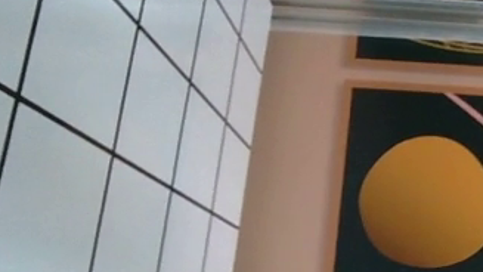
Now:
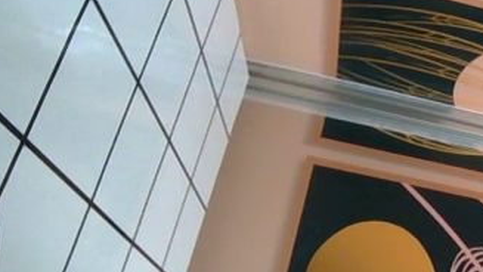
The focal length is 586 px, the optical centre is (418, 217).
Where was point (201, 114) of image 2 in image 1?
[223, 52]
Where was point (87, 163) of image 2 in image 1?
[100, 115]
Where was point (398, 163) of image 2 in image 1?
[438, 73]
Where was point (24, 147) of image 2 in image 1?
[20, 104]
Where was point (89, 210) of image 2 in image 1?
[113, 161]
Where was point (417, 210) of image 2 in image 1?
[464, 119]
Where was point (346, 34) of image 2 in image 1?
out of view
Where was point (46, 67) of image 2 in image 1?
[24, 20]
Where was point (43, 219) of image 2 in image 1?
[63, 175]
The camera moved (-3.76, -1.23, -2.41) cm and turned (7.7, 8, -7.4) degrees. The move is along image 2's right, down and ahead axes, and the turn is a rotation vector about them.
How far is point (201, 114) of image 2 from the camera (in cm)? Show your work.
In image 1: (223, 52)
Lens distortion: small
With the camera's turn undone = (223, 52) rotated by (-7.7, -8, 7.4) degrees = (154, 98)
Shift in x = 154 − 201 = -47 px
Pixels from centre = 154 − 418 = -264 px
Depth = (focal length × move right − pixels from centre × move ahead) ÷ shift = (586 × (-3.76) − (-264) × (-2.41)) ÷ (-47) = (-2203.36 − 636.24) ÷ (-47) = -2839.6 ÷ (-47) = 60.4 cm
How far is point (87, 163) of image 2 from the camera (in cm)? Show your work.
In image 1: (100, 115)
Lens distortion: small
With the camera's turn undone = (100, 115) rotated by (-7.7, -8, 7.4) degrees = (5, 141)
Shift in x = 5 − 87 = -82 px
Pixels from centre = 5 − 418 = -413 px
Depth = (focal length × move right − pixels from centre × move ahead) ÷ shift = (586 × (-3.76) − (-413) × (-2.41)) ÷ (-82) = (-2203.36 − 995.33) ÷ (-82) = -3198.69 ÷ (-82) = 39.0 cm
